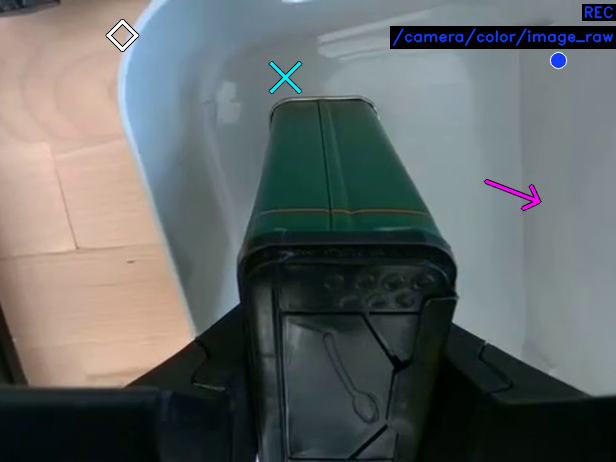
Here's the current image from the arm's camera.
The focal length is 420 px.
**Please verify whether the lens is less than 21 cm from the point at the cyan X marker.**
Yes

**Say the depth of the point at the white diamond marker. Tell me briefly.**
15.1 cm from the camera.

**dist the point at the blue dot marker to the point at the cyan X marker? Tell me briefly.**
My estimate is 9.5 cm.

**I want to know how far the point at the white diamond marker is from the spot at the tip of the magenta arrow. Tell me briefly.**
17.7 cm or so.

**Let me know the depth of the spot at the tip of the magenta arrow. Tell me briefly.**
Its depth is about 17.6 cm.

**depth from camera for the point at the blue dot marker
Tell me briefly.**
About 14.7 cm from the camera.

